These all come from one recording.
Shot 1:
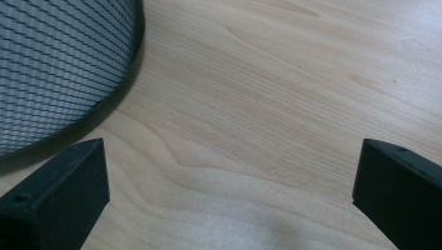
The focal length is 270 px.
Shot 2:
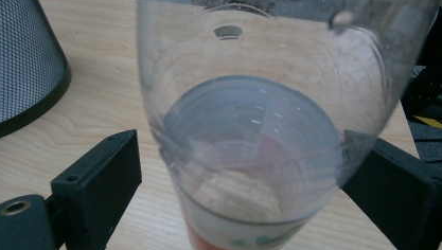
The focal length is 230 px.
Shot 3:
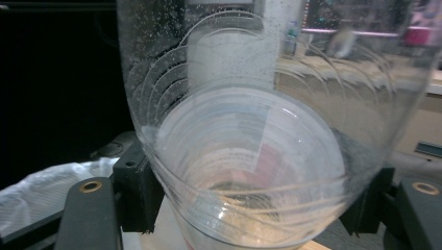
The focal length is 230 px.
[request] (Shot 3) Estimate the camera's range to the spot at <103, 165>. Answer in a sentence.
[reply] It's roughly 30.0 centimeters from the lens.
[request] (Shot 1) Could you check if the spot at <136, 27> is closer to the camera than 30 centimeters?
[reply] yes
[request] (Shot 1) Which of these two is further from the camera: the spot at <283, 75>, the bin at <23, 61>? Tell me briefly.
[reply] the spot at <283, 75>
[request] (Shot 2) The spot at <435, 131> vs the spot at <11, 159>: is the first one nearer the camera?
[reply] no
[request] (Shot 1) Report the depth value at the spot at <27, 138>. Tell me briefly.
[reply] Somewhere near 11.7 centimeters.
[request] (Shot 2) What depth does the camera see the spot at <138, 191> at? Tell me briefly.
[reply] Looks like 20.2 centimeters.
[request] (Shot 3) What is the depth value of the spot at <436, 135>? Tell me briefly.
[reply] Roughly 112.8 centimeters.
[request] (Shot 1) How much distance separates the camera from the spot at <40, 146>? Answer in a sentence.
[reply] I'd estimate 13.5 centimeters.
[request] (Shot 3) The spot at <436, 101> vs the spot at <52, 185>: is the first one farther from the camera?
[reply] yes
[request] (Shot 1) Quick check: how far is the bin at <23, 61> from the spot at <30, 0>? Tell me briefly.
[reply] About 2.3 centimeters apart.
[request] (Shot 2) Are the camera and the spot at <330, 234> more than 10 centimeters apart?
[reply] yes
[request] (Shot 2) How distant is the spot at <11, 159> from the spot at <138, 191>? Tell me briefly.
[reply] roughly 13.6 centimeters
